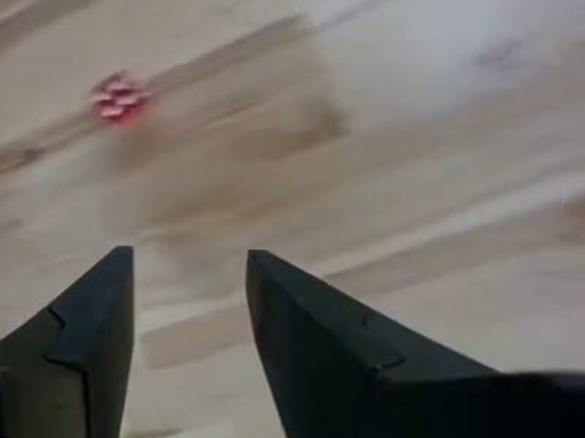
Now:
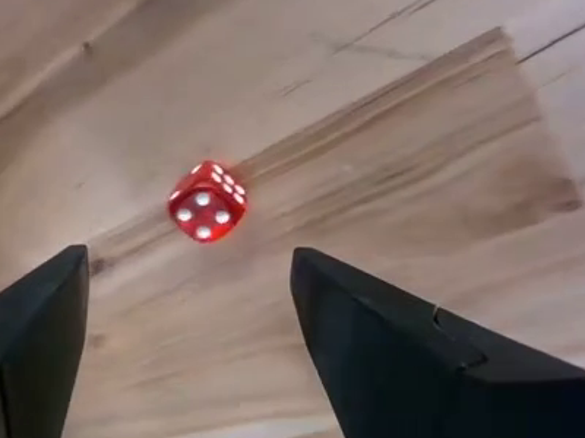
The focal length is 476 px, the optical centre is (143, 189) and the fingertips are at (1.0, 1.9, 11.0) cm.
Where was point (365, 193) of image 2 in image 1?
[222, 111]
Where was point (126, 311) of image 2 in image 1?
[45, 197]
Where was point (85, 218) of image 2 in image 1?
[30, 114]
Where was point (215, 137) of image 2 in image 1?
[132, 61]
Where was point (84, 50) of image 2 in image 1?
out of view
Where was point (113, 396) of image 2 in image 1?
[18, 282]
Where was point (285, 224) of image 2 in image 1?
[172, 128]
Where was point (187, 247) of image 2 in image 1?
[102, 141]
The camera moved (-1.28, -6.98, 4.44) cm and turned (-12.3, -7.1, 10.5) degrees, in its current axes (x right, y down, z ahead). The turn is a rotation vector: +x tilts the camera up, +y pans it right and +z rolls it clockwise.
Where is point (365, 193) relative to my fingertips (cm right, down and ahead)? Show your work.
Same point in image 1: (222, 111)
Lens distortion: small
With the camera's turn undone = (222, 111) rotated by (12.3, 7.1, -10.5) degrees = (264, -23)
Parallax in y = -23 - 193 = -216 px
Pixels from centre = -23 - 189 = -212 px
Depth = (focal length * move down - pixels from centre * move ahead) / parallax = (476 * (-6.98) - (-212) * 4.44) / (-216) = (-3322.48 - (-941.28)) / (-216) = -2381.2 / (-216) = 11.0 cm
Right of the camera = (x - centre x) * depth / focal length = (365 - 143) * 11.0 / 476 = 5.1 cm
Down from the camera = (y - centre y) * depth / focal length = (193 - 189) * 11.0 / 476 = 0.1 cm
Offset = (right, down, depth) - fingertips = (5.1, 0.1, 11.0) - (1.0, 1.9, 11.0) = (4.1, -1.8, 0.0) cm
Between the fingers? maybe
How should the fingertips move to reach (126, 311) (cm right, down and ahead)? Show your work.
Same point in image 1: (45, 197)
Lens distortion: small
With the camera's turn undone = (45, 197) rotated by (12.3, 7.1, -10.5) degrees = (98, 107)
Parallax in y = 107 - 311 = -204 px
Pixels from centre = 107 - 189 = -82 px
Depth = (focal length * move down - pixels from centre * move ahead) / parallax = (476 * (-6.98) - (-82) * 4.44) / (-204) = (-3322.48 - (-364.08)) / (-204) = -2958.4 / (-204) = 14.5 cm
Right of the camera = (x - centre x) * depth / focal length = (126 - 143) * 14.5 / 476 = -0.5 cm
Down from the camera = (y - centre y) * depth / focal length = (311 - 189) * 14.5 / 476 = 3.7 cm
Offset = (right, down, depth) - fingertips = (-0.5, 3.7, 14.5) - (1.0, 1.9, 11.0) = (-1.5, 1.8, 3.5) cm
Between the fingers? no
